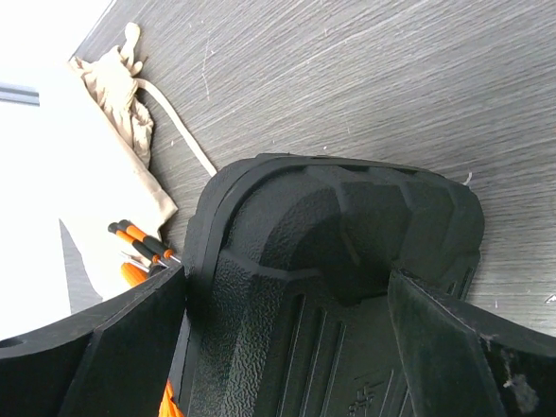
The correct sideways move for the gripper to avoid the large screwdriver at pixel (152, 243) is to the right.
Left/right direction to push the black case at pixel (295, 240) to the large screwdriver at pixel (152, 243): left.
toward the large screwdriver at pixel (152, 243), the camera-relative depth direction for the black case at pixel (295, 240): farther
